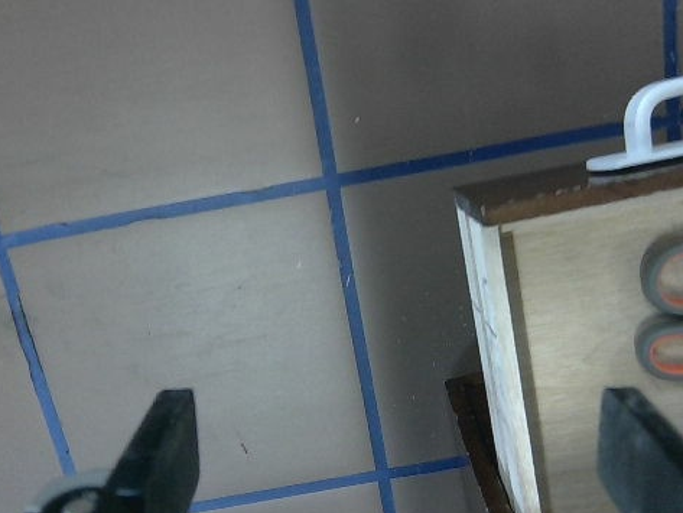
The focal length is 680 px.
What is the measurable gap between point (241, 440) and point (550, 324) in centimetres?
26.6

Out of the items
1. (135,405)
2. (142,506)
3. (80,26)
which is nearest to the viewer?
(142,506)

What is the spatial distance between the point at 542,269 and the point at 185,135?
24.8 centimetres

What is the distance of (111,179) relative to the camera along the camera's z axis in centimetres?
46.2

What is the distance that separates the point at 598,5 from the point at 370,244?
22.0 centimetres

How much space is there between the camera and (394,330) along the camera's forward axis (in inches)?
19.63

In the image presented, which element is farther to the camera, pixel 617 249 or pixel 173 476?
pixel 617 249

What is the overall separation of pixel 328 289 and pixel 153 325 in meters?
0.130

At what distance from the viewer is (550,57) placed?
443 mm

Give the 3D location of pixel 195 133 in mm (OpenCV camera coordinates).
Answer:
(-98, -83, 453)

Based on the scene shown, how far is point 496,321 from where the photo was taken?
1.043 feet

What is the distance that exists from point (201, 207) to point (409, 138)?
0.496ft

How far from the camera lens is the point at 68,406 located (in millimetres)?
512

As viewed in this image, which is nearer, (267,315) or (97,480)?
(267,315)

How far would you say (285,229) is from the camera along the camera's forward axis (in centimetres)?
47.4

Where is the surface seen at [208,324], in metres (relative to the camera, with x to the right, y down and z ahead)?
(-0.097, 0.049, 0.495)

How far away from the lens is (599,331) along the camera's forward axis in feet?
1.215

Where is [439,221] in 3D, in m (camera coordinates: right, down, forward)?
(0.069, -0.025, 0.475)

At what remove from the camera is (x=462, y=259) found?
1.586ft

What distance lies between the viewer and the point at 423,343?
50.2 centimetres

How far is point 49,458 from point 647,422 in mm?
505

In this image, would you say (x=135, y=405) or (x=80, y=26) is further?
(x=135, y=405)

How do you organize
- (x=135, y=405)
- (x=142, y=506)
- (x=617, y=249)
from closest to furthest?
(x=142, y=506) < (x=617, y=249) < (x=135, y=405)
